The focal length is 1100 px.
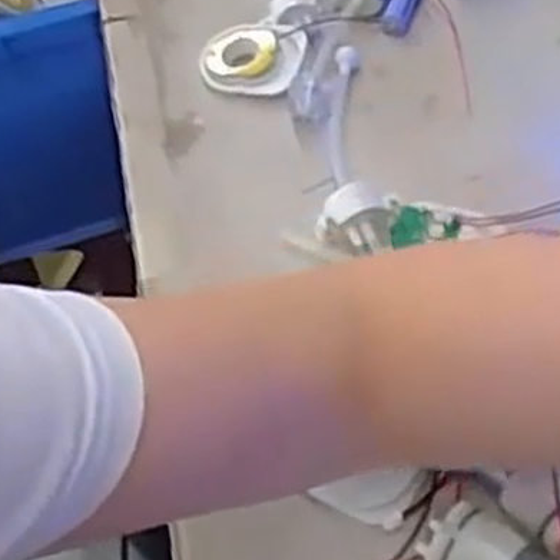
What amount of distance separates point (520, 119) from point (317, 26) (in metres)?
0.124

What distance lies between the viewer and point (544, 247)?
346 millimetres

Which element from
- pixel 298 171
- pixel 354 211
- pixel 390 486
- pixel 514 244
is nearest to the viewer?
pixel 514 244

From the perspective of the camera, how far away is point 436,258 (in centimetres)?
36.2

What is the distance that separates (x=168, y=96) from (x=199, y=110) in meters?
0.019

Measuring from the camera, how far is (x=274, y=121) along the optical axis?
0.577 m

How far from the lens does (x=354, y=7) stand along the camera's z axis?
61.6 centimetres

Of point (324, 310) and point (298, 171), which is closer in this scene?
point (324, 310)

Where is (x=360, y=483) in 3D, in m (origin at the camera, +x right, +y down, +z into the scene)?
(0.031, 0.077, 0.431)

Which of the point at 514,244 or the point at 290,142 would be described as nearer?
the point at 514,244

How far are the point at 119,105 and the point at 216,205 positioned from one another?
89mm

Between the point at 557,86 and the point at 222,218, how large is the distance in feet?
0.676

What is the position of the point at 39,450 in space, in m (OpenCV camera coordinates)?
(-0.058, 0.041, 0.274)

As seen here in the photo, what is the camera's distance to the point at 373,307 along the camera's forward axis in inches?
14.23

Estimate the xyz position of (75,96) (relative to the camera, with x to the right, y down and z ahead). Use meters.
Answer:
(-0.140, -0.125, 0.752)

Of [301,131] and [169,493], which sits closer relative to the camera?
[169,493]

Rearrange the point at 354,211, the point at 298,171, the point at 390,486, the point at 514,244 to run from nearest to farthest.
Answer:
1. the point at 514,244
2. the point at 390,486
3. the point at 354,211
4. the point at 298,171

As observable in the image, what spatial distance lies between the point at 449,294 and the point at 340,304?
36mm

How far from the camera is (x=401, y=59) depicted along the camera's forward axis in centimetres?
60.3

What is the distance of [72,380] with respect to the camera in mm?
284

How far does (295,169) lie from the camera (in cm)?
56.0

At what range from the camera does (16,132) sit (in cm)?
76.5

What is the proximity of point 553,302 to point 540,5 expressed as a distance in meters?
0.349
